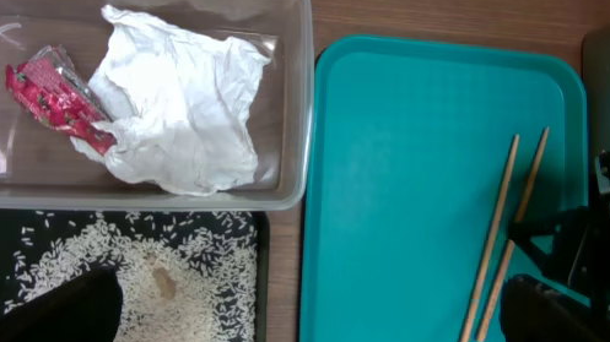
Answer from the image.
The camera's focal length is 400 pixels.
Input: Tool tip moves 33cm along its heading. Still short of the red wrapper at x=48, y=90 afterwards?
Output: No.
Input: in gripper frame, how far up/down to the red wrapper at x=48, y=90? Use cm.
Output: Shift 3.3cm down.
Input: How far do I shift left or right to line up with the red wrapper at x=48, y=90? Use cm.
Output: About 23.0cm to the left.
